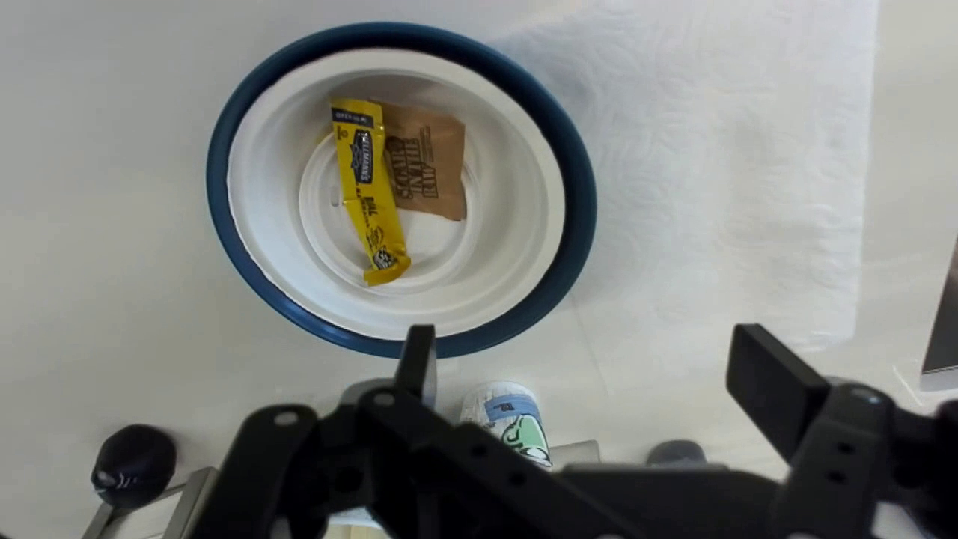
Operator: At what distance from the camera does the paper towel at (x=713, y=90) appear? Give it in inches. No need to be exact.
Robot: about 11 in
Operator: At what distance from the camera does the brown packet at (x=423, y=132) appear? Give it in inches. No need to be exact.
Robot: about 10 in
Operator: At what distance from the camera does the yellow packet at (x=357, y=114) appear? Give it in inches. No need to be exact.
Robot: about 10 in
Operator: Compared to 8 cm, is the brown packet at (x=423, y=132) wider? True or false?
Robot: false
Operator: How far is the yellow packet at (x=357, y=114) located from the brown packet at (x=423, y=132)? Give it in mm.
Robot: about 31 mm
